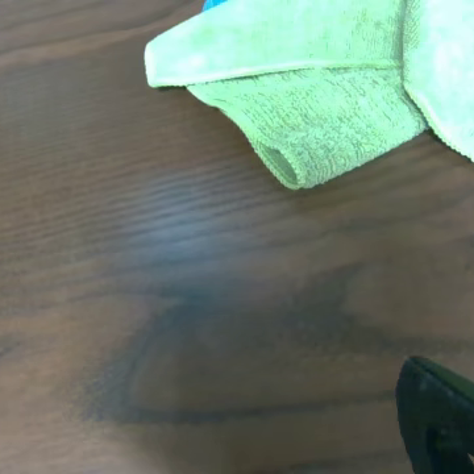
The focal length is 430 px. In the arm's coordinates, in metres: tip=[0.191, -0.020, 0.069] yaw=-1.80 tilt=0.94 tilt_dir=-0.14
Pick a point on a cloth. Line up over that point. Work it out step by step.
Cloth: pixel (329, 74)
Spot straight below the gripper: (209, 425)
Error right in the image ≈ 0.067 m
Error up in the image ≈ 0.166 m
Image right, in the arm's axes = (cos(yaw), sin(yaw)) = (cos(-1.80), sin(-1.80)) = (-0.227, -0.974)
Image up, in the arm's axes = (-sin(yaw), cos(yaw)) = (0.974, -0.227)
Move = error right × image right + error up × image up = 0.067 × (-0.227, -0.974) + 0.166 × (0.974, -0.227) = (0.146, -0.103) m
Goal = tip + move = (0.191, -0.020) + (0.146, -0.103) = (0.337, -0.123) m
Distance to move = √(0.146² + (-0.103)²) = 0.179 m
Lined up before moving (within 0.02 m)? 0.179 ≥ 0.02, so no
